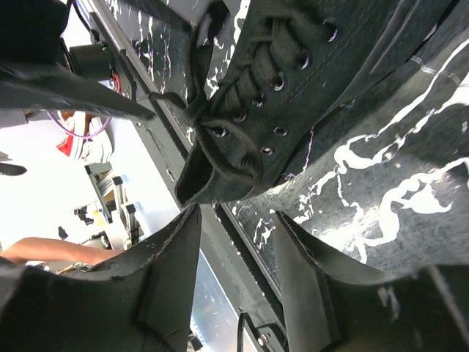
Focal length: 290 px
> Sideways distance, fingertips to the shoe at (x=306, y=55)?
(a) right: 3 cm (b) left: 3 cm
(a) right: 3 cm
> What advance is still needed to bring the fingertips level with the shoe at (x=306, y=55)?
(a) 7 cm (b) 4 cm
(b) 4 cm
